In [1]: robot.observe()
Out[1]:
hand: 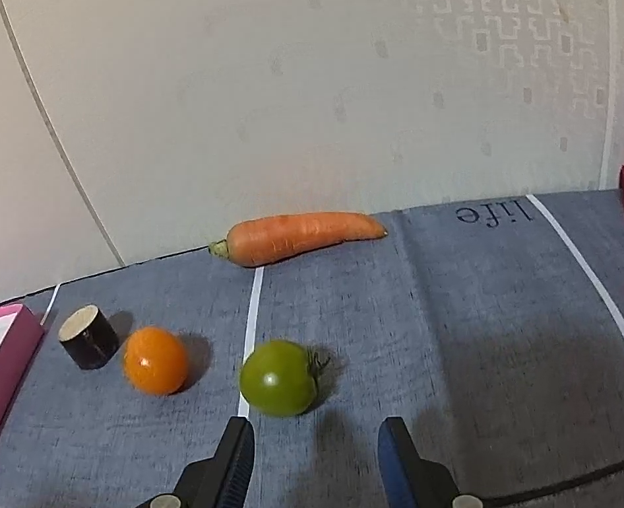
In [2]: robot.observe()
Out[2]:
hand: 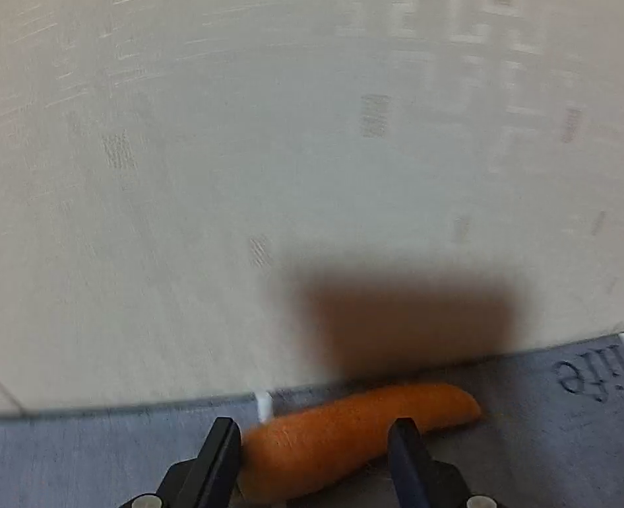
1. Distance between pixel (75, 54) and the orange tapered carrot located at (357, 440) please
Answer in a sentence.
The 3D distance between pixel (75, 54) and the orange tapered carrot located at (357, 440) comes to 13.8 centimetres.
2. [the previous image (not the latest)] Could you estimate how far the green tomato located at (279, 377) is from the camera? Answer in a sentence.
Seen from the camera, the green tomato located at (279, 377) lies at a depth of 15.5 centimetres.
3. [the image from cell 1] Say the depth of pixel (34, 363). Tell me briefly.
The camera depth at pixel (34, 363) is 23.8 centimetres.
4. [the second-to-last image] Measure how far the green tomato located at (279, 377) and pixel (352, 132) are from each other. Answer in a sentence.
The actual distance between the green tomato located at (279, 377) and pixel (352, 132) is close to 16.3 centimetres.
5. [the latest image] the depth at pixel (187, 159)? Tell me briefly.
The range from the camera to pixel (187, 159) is 10.3 centimetres.
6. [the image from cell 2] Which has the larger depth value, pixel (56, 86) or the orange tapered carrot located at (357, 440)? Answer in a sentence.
Measured from the camera, the farther of pixel (56, 86) and the orange tapered carrot located at (357, 440) is the orange tapered carrot located at (357, 440).
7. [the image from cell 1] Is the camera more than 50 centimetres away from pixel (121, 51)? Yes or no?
No.
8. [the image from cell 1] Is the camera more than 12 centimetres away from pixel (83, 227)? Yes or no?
Yes.
